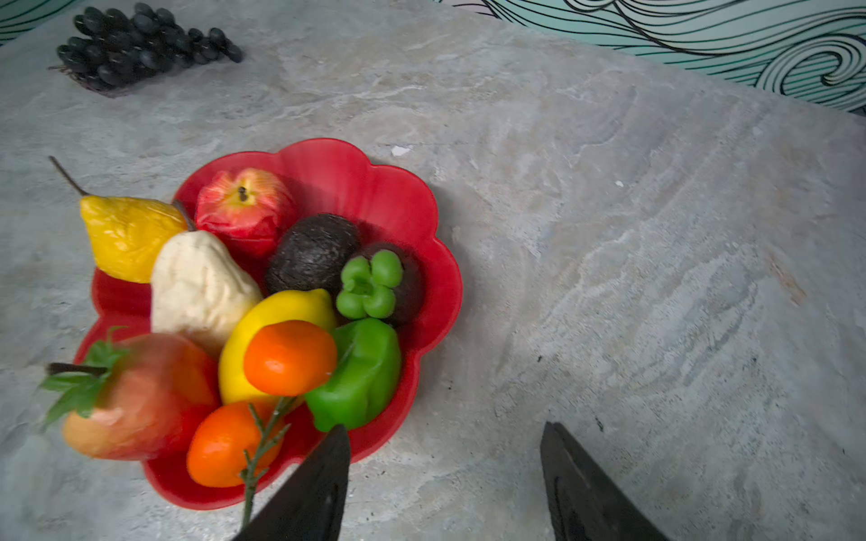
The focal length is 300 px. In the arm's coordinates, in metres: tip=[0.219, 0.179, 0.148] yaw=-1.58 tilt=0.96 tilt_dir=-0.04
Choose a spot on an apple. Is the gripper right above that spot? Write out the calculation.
Apple: at (243, 206)
Spot straight below the gripper: (433, 441)
Error right in the image ≈ -0.138 m
Error up in the image ≈ 0.138 m
Image right, in the arm's axes = (cos(yaw), sin(yaw)) = (cos(-1.58), sin(-1.58)) = (-0.009, -1.000)
Image up, in the arm's axes = (-sin(yaw), cos(yaw)) = (1.000, -0.009)
Move = error right * image right + error up * image up = -0.138 * (-0.009, -1.000) + 0.138 * (1.000, -0.009) = (0.139, 0.137) m
Goal = tip + move = (0.219, 0.179) + (0.139, 0.137) = (0.358, 0.316) m
Distance to move = sqrt(0.139^2 + 0.137^2) = 0.195 m
Lined up (within 0.02 m)? 0.195 >= 0.02, so no
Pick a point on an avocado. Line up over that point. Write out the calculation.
Avocado: at (312, 253)
Spot straight below the gripper: (433, 441)
Error right in the image ≈ -0.090 m
Error up in the image ≈ 0.111 m
Image right, in the arm's axes = (cos(yaw), sin(yaw)) = (cos(-1.58), sin(-1.58)) = (-0.009, -1.000)
Image up, in the arm's axes = (-sin(yaw), cos(yaw)) = (1.000, -0.009)
Move = error right * image right + error up * image up = -0.090 * (-0.009, -1.000) + 0.111 * (1.000, -0.009) = (0.112, 0.089) m
Goal = tip + move = (0.219, 0.179) + (0.112, 0.089) = (0.331, 0.268) m
Distance to move = sqrt(0.112^2 + 0.089^2) = 0.143 m
Lined up before the move (within 0.02 m)? 0.143 >= 0.02, so no
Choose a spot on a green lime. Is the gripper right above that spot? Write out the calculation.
Green lime: at (360, 374)
Spot straight below the gripper: (433, 441)
Error right in the image ≈ -0.042 m
Error up in the image ≈ 0.031 m
Image right, in the arm's axes = (cos(yaw), sin(yaw)) = (cos(-1.58), sin(-1.58)) = (-0.009, -1.000)
Image up, in the arm's axes = (-sin(yaw), cos(yaw)) = (1.000, -0.009)
Move = error right * image right + error up * image up = -0.042 * (-0.009, -1.000) + 0.031 * (1.000, -0.009) = (0.031, 0.042) m
Goal = tip + move = (0.219, 0.179) + (0.031, 0.042) = (0.250, 0.221) m
Distance to move = sqrt(0.031^2 + 0.042^2) = 0.052 m
Lined up (within 0.02 m)? 0.052 >= 0.02, so no
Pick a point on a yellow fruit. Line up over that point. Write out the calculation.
Yellow fruit: at (126, 234)
Spot straight below the gripper: (433, 441)
Error right in the image ≈ -0.195 m
Error up in the image ≈ 0.107 m
Image right, in the arm's axes = (cos(yaw), sin(yaw)) = (cos(-1.58), sin(-1.58)) = (-0.009, -1.000)
Image up, in the arm's axes = (-sin(yaw), cos(yaw)) = (1.000, -0.009)
Move = error right * image right + error up * image up = -0.195 * (-0.009, -1.000) + 0.107 * (1.000, -0.009) = (0.109, 0.194) m
Goal = tip + move = (0.219, 0.179) + (0.109, 0.194) = (0.328, 0.373) m
Distance to move = sqrt(0.109^2 + 0.194^2) = 0.223 m
Lined up before the move (within 0.02 m)? 0.223 >= 0.02, so no
